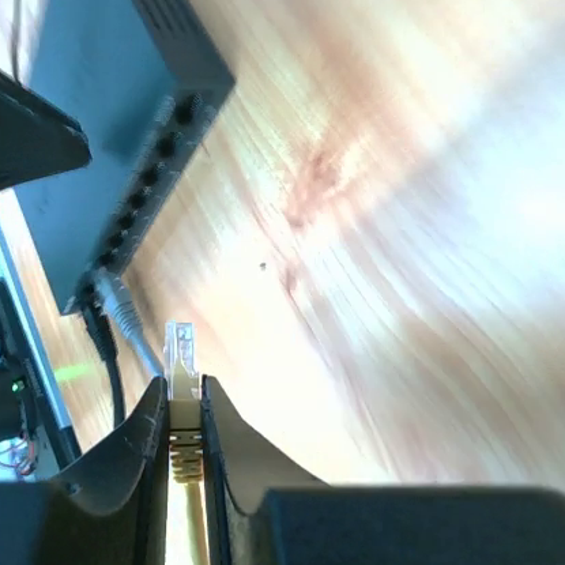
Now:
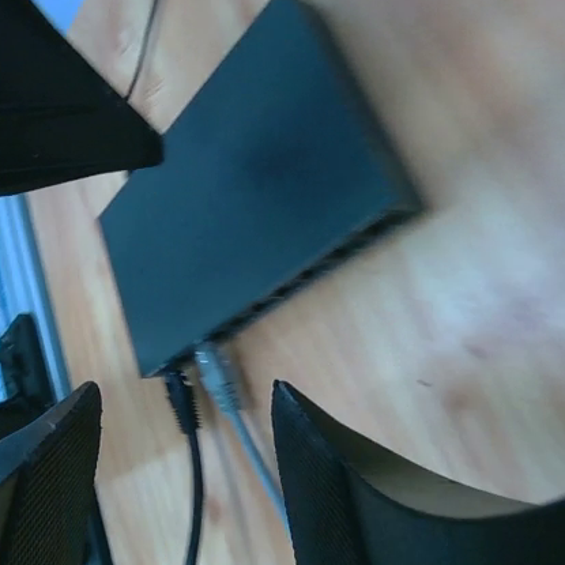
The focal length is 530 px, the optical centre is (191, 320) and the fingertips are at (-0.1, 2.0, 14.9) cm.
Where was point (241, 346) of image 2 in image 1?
[139, 269]
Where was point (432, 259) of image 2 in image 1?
[246, 134]
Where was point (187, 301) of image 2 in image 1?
[73, 231]
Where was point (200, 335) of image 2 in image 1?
[88, 260]
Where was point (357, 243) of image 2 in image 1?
[177, 134]
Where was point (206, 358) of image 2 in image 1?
[102, 283]
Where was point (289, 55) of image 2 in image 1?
out of view
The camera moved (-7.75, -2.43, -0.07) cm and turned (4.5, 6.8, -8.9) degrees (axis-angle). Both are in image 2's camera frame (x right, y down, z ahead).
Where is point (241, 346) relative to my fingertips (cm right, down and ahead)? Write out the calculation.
Match in image 1: (139, 269)
Lens distortion: small
Corrected for the turn = (139, 269) rotated by (-4.5, -6.8, 8.9) degrees = (81, 298)
Parallax in x = 81 − 241 = -160 px
Pixels from centre = 81 − 191 = -110 px
Depth = (focal length × move right − pixels from centre × move ahead) / parallax = (530 × (-7.75) − (-110) × (-0.07)) / (-160) = (-4107.5 − 7.7) / (-160) = -4115.2 / (-160) = 25.7 cm
Right of the camera = (x − centre x) × depth / focal length = (241 − 191) × 25.7 / 530 = 2.4 cm
Down from the camera = (y − centre y) × depth / focal length = (346 − 320) × 25.7 / 530 = 1.3 cm
From the fingertips = (right, down, depth) − fingertips = (2.4, 1.3, 25.7) − (-0.1, 2.0, 14.9) = (2.5, -0.7, 10.8) cm
Between the fingers? no
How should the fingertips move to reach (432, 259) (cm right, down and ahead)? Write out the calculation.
Match in image 1: (246, 134)
Lens distortion: small
Corrected for the turn = (246, 134) rotated by (-4.5, -6.8, 8.9) degrees = (207, 186)
Parallax in x = 207 − 432 = -225 px
Pixels from centre = 207 − 191 = 16 px
Depth = (focal length × move right − pixels from centre × move ahead) / parallax = (530 × (-7.75) − 16 × (-0.07)) / (-225) = (-4107.5 − (-1.12)) / (-225) = -4106.38 / (-225) = 18.3 cm
Right of the camera = (x − centre x) × depth / focal length = (432 − 191) × 18.3 / 530 = 8.3 cm
Down from the camera = (y − centre y) × depth / focal length = (259 − 320) × 18.3 / 530 = -2.1 cm
From the fingertips = (right, down, depth) − fingertips = (8.3, -2.1, 18.3) − (-0.1, 2.0, 14.9) = (8.4, -4.1, 3.4) cm
Between the fingers? no
